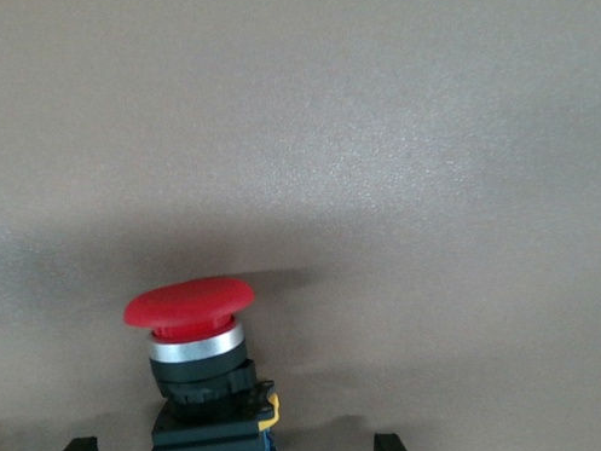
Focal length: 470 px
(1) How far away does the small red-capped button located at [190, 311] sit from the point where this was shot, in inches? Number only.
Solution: 5.3
